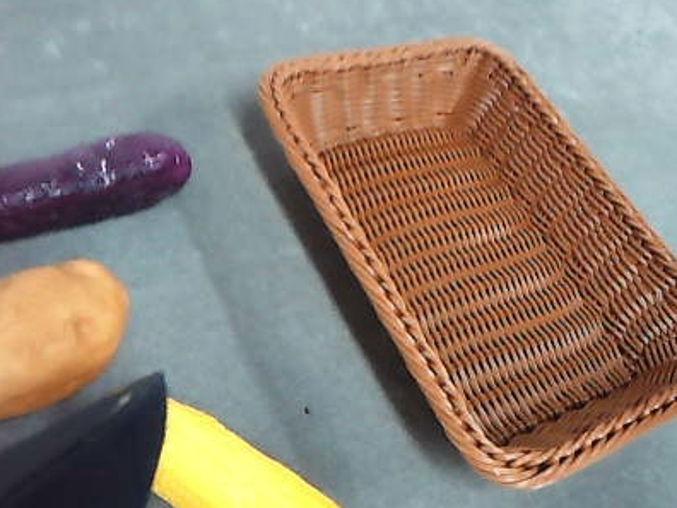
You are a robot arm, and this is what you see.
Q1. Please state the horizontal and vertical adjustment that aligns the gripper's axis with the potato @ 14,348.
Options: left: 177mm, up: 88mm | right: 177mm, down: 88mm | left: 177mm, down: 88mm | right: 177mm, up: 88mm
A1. left: 177mm, down: 88mm

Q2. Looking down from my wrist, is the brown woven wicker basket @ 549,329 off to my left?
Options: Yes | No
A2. No

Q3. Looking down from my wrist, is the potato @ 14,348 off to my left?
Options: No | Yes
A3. Yes

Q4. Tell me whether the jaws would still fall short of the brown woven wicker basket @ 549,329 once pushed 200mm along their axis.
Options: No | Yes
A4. Yes

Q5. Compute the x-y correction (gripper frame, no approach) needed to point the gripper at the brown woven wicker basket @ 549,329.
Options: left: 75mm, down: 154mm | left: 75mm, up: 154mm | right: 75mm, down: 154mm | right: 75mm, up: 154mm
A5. right: 75mm, down: 154mm

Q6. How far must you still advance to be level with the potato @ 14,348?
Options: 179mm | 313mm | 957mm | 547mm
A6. 179mm

